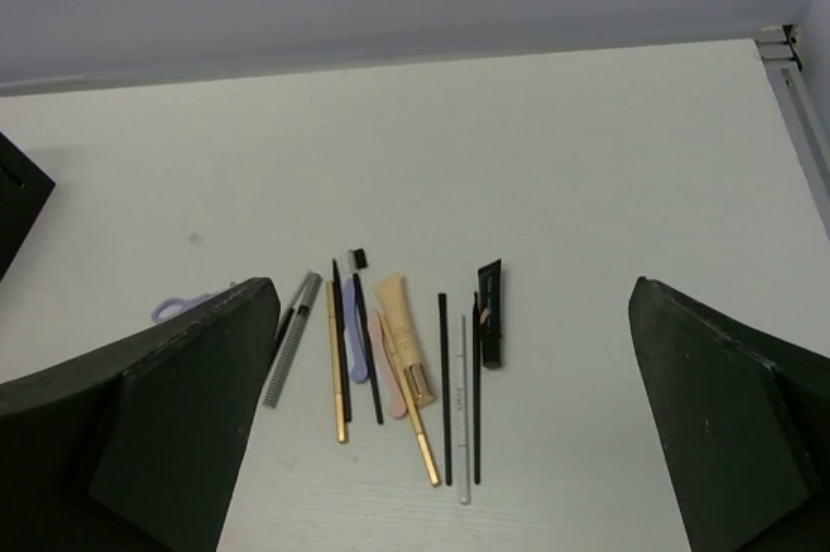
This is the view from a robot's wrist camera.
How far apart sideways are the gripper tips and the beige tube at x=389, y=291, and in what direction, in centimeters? 5.7 left
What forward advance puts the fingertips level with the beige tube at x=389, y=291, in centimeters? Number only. 21.6
